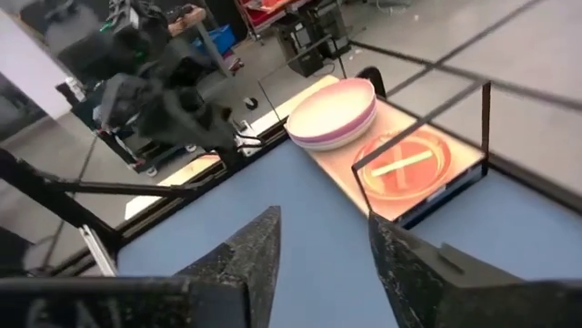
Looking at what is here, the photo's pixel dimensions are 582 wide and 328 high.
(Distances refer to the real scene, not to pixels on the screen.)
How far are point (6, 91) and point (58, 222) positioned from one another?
8.153 ft

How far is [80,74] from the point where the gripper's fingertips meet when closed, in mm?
358

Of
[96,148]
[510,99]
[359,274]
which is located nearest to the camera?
[359,274]

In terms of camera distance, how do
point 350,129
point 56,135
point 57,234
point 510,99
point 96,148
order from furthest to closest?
point 56,135
point 96,148
point 57,234
point 510,99
point 350,129

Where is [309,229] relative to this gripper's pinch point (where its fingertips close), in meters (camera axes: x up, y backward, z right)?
(-0.096, -0.423, 0.022)

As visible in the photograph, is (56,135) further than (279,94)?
Yes

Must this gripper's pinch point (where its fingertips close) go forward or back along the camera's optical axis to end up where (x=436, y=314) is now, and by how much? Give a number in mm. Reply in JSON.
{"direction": "back", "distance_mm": 46}

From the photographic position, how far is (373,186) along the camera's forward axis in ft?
1.584

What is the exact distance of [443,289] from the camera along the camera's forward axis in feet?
0.197

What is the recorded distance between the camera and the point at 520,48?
188.6cm

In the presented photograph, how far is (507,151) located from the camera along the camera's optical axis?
1426mm

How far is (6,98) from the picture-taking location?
400.3 cm

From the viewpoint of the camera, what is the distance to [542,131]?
4.661 feet

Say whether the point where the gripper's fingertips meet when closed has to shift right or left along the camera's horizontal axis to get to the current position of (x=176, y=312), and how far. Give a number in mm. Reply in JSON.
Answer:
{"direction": "left", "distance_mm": 25}

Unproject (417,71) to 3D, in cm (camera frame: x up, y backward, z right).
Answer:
(70.1, -218.2, 94.1)

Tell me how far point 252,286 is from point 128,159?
9.685ft

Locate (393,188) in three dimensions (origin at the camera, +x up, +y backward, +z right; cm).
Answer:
(-3.5, -46.3, 16.0)

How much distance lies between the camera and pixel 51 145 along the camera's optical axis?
4.745 m

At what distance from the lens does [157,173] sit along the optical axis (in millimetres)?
2691

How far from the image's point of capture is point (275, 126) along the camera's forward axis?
79.6 centimetres

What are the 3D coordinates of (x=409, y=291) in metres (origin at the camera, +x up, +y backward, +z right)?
(-0.032, -0.074, 0.030)

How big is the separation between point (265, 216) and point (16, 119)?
5666 mm

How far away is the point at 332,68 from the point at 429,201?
2518 millimetres

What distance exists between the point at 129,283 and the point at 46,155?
19.301 feet

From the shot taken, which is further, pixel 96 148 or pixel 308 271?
pixel 96 148

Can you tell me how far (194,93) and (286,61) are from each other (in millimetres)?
2921

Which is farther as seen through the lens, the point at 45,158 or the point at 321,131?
the point at 45,158
